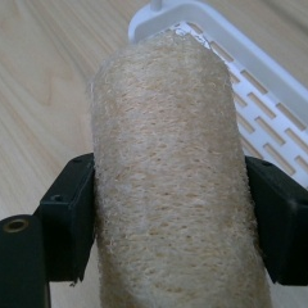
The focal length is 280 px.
Prompt: Less than 3 inches between the lens and the point at column 1, row 167? Answer yes or no.
Response: No.

Prompt: Is the point at column 298, row 110 at less than 3 inches from the camera? Answer yes or no.
Response: No.

Prompt: The point at column 298, row 145 to the white rack seen at column 281, row 108, how far? Measure in inches.
Response: ~1.0 inches.

Prompt: How much deeper does the point at column 277, row 55 sit in the image than the point at column 298, row 145? Measure in inches.
Response: ~1.3 inches.

Prompt: Say the depth of the white rack seen at column 281, row 108. Measure in inches.
Response: ~6.9 inches.

Prompt: what depth is the point at column 288, row 76 at
Measure in inches.
Response: ~6.6 inches.

